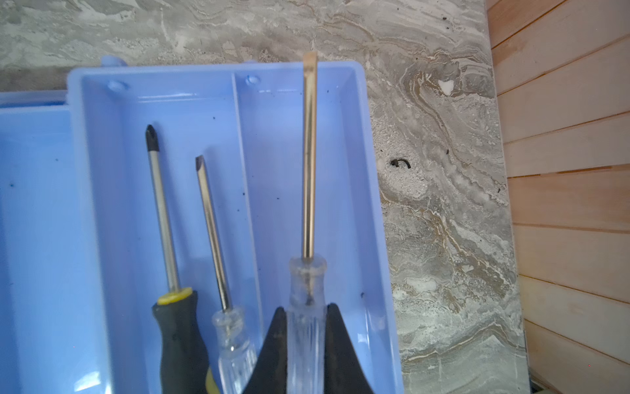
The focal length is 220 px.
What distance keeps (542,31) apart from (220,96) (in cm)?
41.7

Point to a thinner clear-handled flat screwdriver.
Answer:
[210, 232]

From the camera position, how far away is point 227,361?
10.1 centimetres

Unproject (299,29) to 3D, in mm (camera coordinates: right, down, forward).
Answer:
(0, -165, 237)

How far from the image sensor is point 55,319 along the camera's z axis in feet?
0.404

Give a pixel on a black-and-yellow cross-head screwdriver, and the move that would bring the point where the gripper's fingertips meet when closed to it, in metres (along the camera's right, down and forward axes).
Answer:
(177,328), offset (-0.051, 0.004, 0.000)

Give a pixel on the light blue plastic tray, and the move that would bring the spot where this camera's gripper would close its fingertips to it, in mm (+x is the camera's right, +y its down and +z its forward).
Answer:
(372, 191), offset (36, -51, 10)

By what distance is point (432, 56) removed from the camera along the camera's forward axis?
263 millimetres

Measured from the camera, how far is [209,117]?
114 millimetres

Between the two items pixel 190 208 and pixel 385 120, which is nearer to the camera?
pixel 190 208

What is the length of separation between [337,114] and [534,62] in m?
0.359

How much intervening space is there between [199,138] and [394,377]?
0.145 meters

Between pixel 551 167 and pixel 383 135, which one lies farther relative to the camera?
pixel 551 167

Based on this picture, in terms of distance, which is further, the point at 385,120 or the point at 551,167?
the point at 551,167

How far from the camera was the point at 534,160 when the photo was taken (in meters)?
0.300

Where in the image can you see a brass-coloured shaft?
[309, 171]

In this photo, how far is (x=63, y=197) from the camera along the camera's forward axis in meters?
0.127

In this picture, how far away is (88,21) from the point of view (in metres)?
0.204

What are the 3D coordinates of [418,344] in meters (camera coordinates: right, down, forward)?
(0.135, 0.161, 0.249)

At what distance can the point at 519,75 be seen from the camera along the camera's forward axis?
0.309 m

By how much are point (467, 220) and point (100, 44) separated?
426 millimetres
